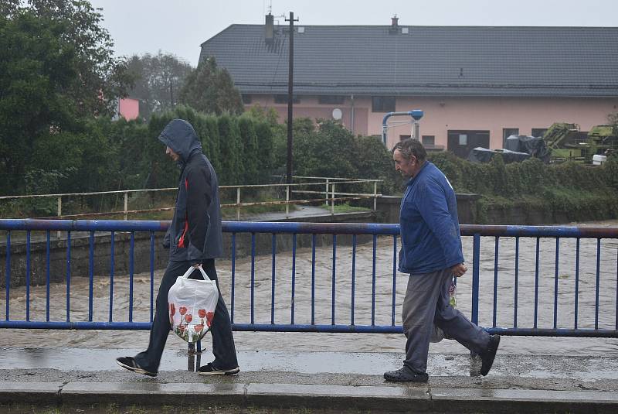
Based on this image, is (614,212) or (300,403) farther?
(614,212)

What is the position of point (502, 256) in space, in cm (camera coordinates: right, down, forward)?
(421, 108, 2061)

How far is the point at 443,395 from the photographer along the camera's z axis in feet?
18.5

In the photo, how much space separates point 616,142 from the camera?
4181cm

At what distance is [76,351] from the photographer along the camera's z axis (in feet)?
22.3

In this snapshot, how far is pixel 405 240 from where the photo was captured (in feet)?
19.8

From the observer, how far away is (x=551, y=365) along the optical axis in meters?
6.51

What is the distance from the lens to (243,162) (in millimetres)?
27125

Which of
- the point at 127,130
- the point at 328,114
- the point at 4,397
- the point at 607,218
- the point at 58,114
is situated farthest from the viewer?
the point at 328,114

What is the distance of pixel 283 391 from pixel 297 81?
52227mm

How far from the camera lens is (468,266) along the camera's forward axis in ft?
60.0

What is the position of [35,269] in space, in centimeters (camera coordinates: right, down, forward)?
(-461, 105, 1596)

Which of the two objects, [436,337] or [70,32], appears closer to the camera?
[436,337]

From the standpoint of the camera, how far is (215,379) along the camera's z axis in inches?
234

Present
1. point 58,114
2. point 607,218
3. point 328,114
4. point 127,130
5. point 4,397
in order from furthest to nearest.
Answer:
1. point 328,114
2. point 607,218
3. point 127,130
4. point 58,114
5. point 4,397

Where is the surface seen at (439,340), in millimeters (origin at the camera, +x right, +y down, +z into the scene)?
(850, 862, 6148)

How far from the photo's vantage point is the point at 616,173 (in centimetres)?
3659

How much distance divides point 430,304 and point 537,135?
50962 millimetres

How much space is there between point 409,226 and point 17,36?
48.2 ft

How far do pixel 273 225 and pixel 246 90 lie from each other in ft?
167

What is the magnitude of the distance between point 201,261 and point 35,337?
499 cm

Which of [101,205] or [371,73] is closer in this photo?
[101,205]

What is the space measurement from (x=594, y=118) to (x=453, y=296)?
52.3 metres
